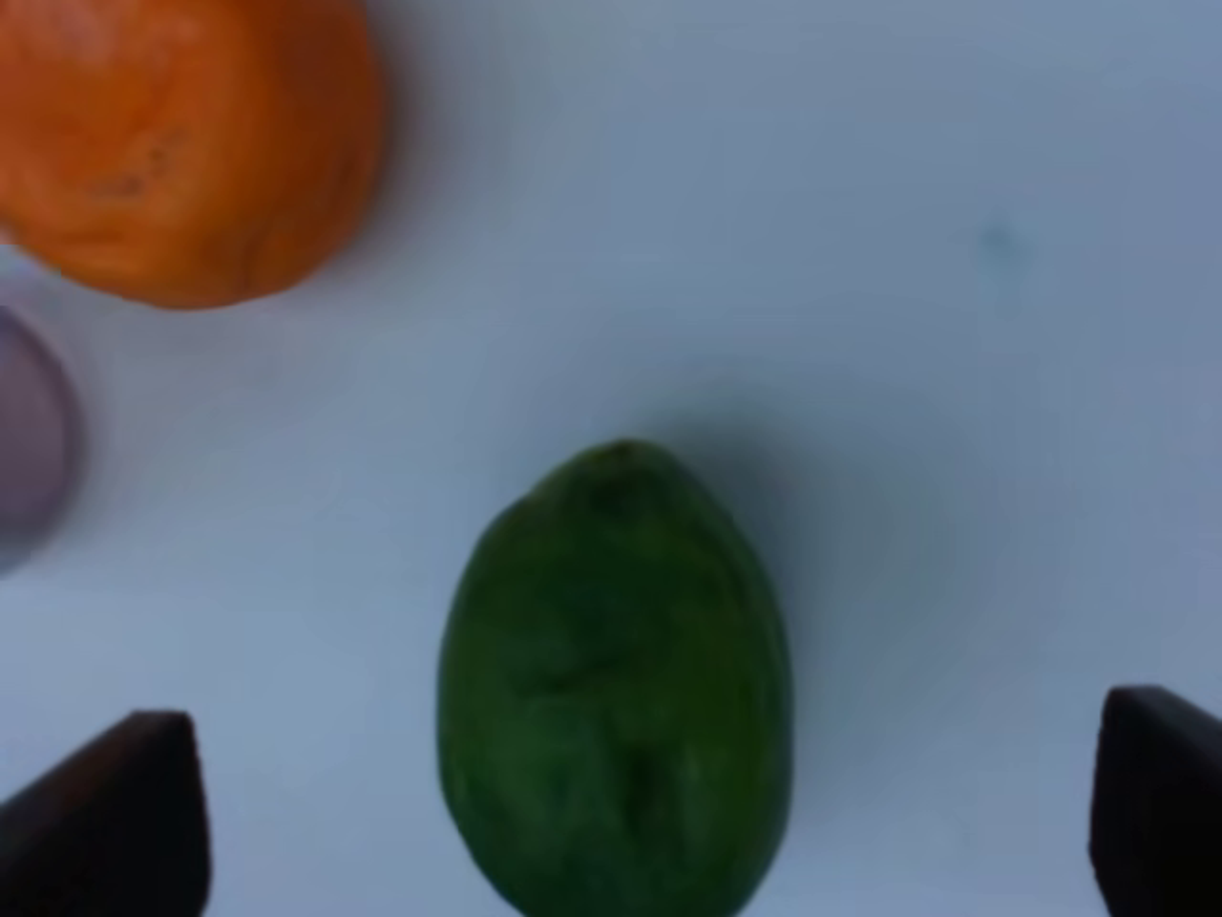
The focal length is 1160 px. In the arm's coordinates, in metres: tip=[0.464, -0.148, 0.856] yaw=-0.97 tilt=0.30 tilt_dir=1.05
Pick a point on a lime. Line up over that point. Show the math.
Lime: at (615, 681)
Spot straight below the gripper: (670, 602)
Gap right in the picture ≈ -0.008 m
Gap up in the picture ≈ -0.012 m
Picture right, in the arm's axes = (cos(yaw), sin(yaw)) = (cos(-0.97), sin(-0.97)) = (0.565, -0.825)
Picture up, in the arm's axes = (-sin(yaw), cos(yaw)) = (0.825, 0.565)
Move = gap right × picture right + gap up × picture up = -0.008 × (0.565, -0.825) + (-0.012) × (0.825, 0.565) = (-0.014, 0.000) m
New position = tip + move = (0.464, -0.148) + (-0.014, 0.000) = (0.450, -0.148) m
Length of the move = √((-0.014)² + 0.000²) = 0.014 m
Lined up before moving (within 0.02 m)? 0.014 < 0.02, so yes
